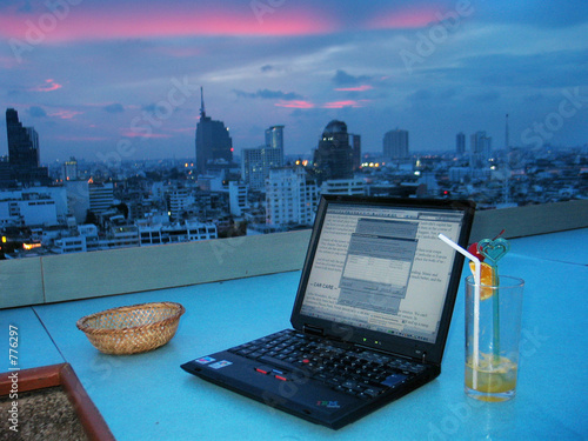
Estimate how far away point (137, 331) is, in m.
1.149
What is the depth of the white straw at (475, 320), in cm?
84.4
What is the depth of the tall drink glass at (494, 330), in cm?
84.2
